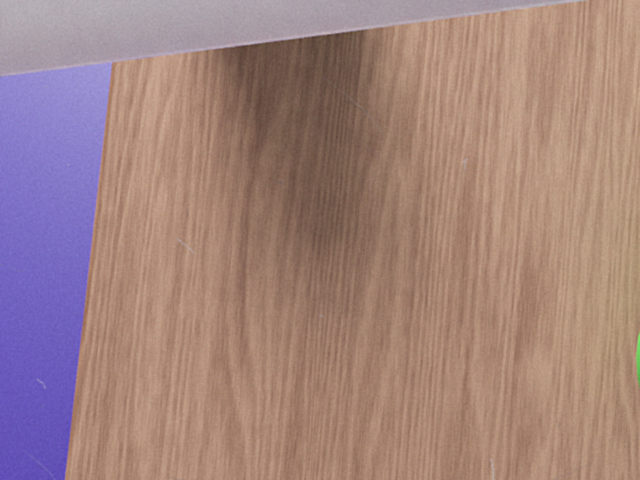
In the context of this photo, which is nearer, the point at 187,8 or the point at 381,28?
the point at 187,8

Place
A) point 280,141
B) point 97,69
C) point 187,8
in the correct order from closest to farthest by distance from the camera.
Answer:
1. point 187,8
2. point 280,141
3. point 97,69

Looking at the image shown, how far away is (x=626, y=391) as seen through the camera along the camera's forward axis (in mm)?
1073

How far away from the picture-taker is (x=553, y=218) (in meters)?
1.09

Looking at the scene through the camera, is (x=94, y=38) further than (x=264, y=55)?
No

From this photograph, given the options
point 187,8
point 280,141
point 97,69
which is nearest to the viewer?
point 187,8

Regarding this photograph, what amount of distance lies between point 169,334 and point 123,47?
0.64 metres

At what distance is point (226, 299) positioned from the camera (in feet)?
3.55

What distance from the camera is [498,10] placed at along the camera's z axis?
0.46 m

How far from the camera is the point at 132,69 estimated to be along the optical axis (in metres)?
1.11

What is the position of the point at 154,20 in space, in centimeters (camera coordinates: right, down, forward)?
(-2.9, -3.9, 44.1)

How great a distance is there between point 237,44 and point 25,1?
0.04m

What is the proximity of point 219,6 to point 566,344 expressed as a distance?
656 millimetres

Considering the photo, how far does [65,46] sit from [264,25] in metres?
0.04

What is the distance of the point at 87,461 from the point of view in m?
1.07

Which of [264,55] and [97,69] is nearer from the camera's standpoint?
[264,55]

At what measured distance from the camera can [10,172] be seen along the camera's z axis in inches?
68.75

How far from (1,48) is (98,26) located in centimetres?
1.8

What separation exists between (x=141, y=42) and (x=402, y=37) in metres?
0.67

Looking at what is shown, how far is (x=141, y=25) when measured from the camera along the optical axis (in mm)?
442

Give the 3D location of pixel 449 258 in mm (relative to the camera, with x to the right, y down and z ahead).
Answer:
(56, 8, 1086)

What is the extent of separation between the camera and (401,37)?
43.66 inches

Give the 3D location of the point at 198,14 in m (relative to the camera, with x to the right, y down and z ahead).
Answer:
(-0.021, -0.040, 0.441)
